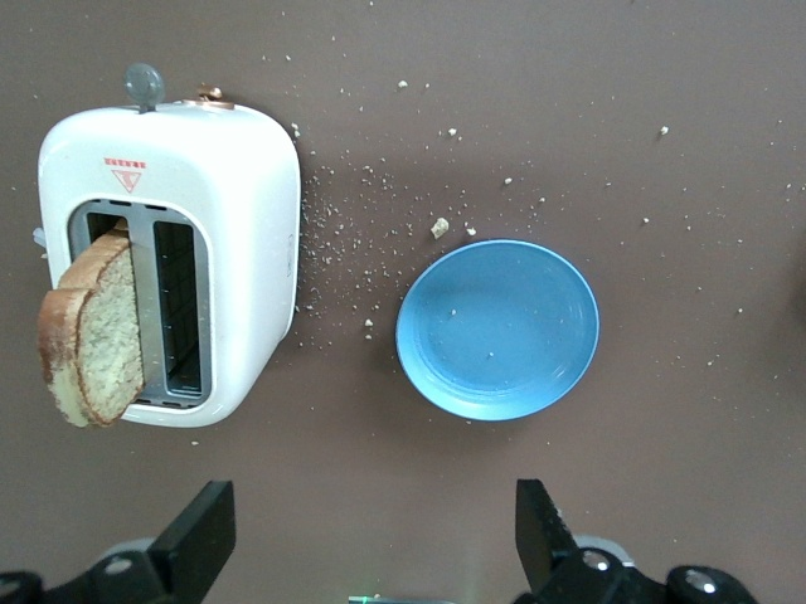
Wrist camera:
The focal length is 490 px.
**From the tips of the fingers, how far forward along the approach axis is the slice at (x=91, y=357), in mm? Roughly is fine. Say it as you would aloud.**
one hundred seventeen millimetres

**Compute the lateral displacement of the slice at (x=91, y=357) from the center of the fingertips. I need it in mm. Roughly is fine. Say it as you would aloud.**
one hundred seventy-two millimetres left

**Which is closest to the gripper fingers — the toaster at (x=199, y=173) or the blue plate at (x=499, y=320)?**
the toaster

**Going by the picture from the wrist, should the gripper shift up or shift down to point at the slice at (x=91, y=357)?**
up

